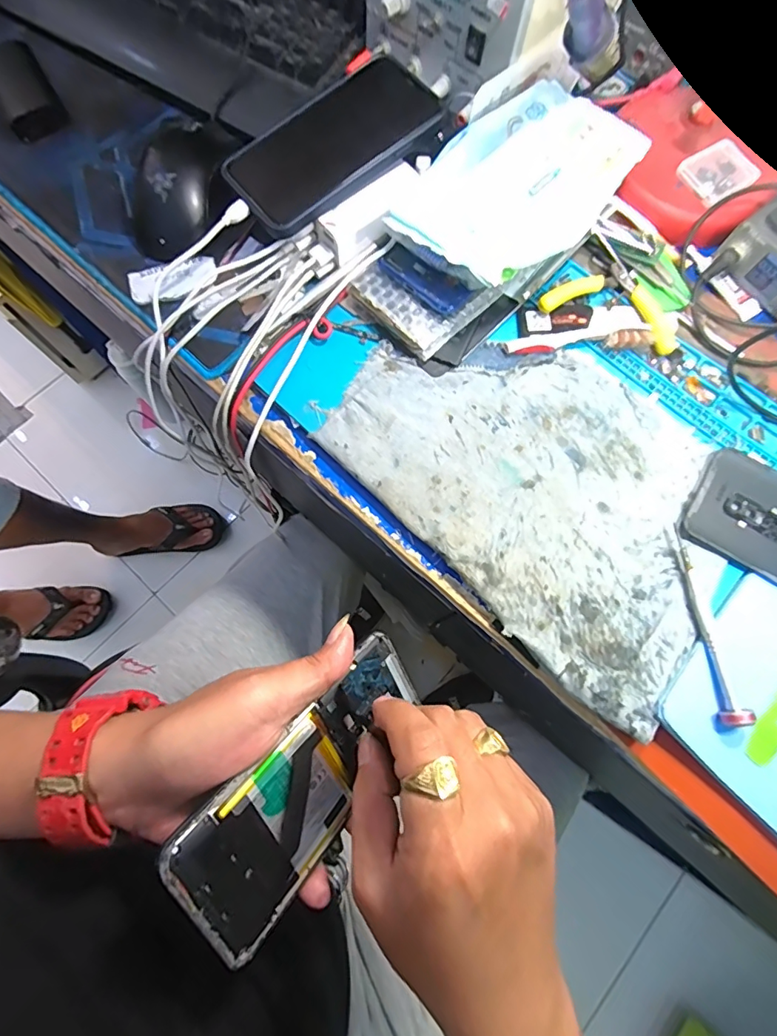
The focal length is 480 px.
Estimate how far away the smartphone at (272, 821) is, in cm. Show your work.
Opposite edges: (410, 682), (188, 918)
Physical size across the line of sight ≈ 17.0 cm
Size in pixels = √((410 - 188)² + (918 - 682)²) = 324 px
Distance = focal length · physical size / size in pixels = 480 · 17.0 / 324 = 25.2 cm
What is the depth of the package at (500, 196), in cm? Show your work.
Opposite edges: (580, 97), (457, 267)
Physical size across the line of sight ≈ 15.0 cm
Size in pixels = √((580 - 457)² + (267 - 97)²) = 210 px
Distance = focal length · physical size / size in pixels = 480 · 15.0 / 210 = 34.3 cm
